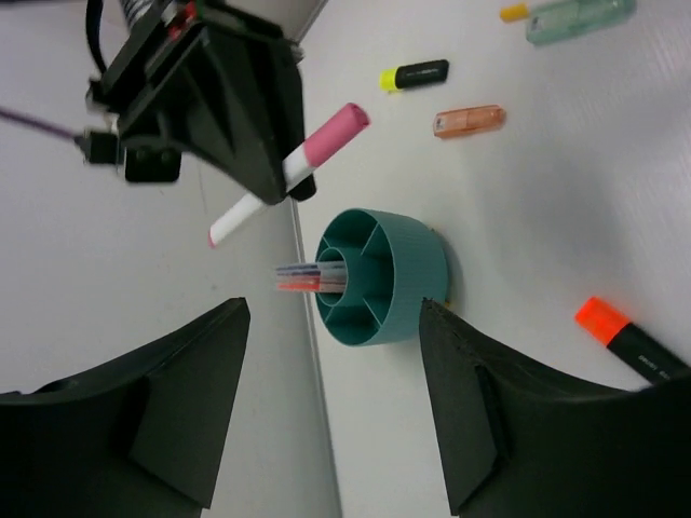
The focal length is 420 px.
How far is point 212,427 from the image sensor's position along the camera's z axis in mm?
115

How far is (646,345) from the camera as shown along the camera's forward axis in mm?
298

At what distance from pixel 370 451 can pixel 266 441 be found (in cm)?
18.5

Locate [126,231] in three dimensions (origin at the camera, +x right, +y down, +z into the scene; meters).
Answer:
(-0.348, -0.043, 0.656)

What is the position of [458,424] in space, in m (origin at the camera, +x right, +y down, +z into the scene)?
(0.026, 0.040, 0.101)

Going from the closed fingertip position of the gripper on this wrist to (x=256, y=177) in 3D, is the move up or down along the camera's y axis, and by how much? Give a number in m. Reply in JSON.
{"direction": "up", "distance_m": 0.056}

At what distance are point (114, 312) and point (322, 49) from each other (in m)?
0.533

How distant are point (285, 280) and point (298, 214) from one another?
36.5 centimetres

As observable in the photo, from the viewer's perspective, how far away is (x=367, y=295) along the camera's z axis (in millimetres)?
437

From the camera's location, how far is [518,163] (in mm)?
401

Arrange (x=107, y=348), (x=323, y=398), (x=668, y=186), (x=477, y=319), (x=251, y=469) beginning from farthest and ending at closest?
(x=323, y=398), (x=251, y=469), (x=107, y=348), (x=477, y=319), (x=668, y=186)

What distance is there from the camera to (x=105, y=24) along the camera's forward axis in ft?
2.467

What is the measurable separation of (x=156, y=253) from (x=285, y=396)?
12.29 inches

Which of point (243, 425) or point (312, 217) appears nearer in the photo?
point (243, 425)

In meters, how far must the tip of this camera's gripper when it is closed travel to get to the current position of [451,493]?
0.067

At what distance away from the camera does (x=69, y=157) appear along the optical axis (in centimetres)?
64.8

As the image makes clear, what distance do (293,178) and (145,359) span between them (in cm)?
11.6

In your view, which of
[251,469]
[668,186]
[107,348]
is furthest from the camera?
[251,469]

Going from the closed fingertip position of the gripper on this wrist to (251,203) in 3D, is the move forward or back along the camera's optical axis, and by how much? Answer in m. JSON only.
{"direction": "forward", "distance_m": 0.059}

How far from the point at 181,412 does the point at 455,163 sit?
42.7 cm

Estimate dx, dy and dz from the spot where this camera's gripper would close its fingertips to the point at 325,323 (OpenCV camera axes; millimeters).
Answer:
(-21, 56, 343)

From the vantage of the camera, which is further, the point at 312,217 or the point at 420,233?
the point at 312,217

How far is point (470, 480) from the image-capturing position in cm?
9.1

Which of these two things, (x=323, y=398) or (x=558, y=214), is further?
(x=323, y=398)

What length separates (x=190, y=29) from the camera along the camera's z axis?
184 mm

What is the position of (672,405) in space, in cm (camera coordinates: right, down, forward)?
(3.0, 1.4, 3.9)

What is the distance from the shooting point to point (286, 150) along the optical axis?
204 millimetres
